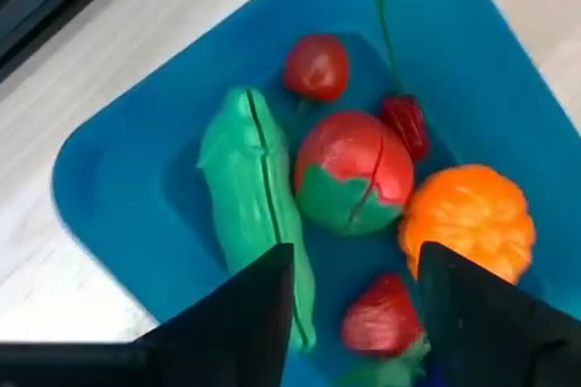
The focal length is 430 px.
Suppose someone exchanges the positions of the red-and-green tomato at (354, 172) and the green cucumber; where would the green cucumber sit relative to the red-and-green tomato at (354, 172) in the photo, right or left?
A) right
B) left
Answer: A
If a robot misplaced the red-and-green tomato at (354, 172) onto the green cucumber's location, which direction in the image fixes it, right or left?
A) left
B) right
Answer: B
